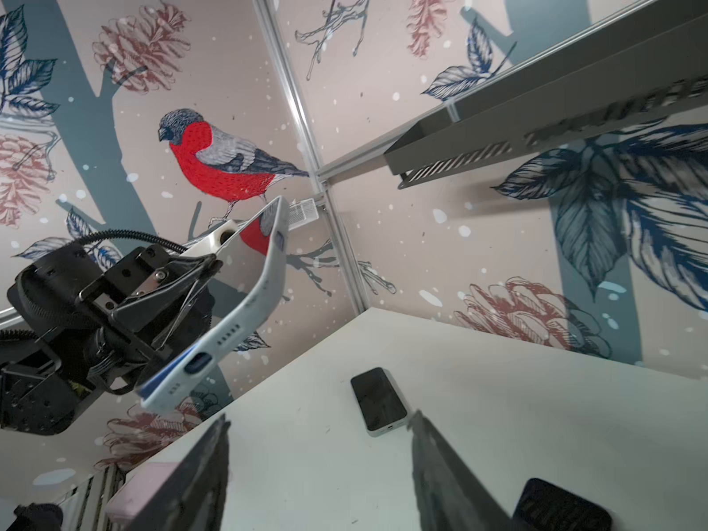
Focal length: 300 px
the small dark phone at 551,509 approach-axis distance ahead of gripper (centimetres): 10.7
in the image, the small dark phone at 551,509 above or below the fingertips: below
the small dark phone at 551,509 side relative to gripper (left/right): right
